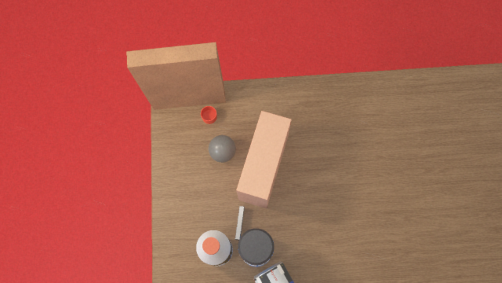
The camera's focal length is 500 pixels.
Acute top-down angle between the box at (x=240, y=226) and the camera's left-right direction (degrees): 82 deg
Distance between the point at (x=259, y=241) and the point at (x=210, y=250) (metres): 0.092 m
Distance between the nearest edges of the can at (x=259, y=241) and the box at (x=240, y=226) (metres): 0.006 m
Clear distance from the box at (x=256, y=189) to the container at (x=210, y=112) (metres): 0.100 m
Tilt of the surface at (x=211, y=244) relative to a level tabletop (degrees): 0 deg
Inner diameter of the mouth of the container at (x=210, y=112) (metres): 0.032 m
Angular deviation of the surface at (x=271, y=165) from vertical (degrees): 90 deg
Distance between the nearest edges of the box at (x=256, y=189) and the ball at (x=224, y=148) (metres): 0.035 m
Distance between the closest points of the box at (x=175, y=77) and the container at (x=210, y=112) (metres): 0.013 m
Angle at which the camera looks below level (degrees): 75 deg
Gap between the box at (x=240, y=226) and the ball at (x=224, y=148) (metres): 0.095 m
